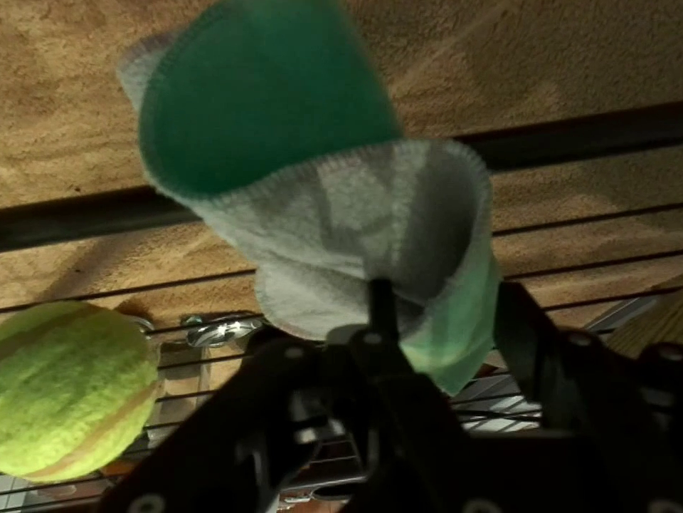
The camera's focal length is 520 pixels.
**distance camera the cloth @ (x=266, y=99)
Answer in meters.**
0.16 m.

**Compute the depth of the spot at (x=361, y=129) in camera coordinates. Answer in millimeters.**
163 mm.

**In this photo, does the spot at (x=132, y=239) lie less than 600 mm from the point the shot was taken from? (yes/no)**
Yes.

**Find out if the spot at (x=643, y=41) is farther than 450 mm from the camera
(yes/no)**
No.

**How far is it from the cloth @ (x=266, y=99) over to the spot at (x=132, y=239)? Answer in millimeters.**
228 mm.

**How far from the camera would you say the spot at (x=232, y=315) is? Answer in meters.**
0.44 m.

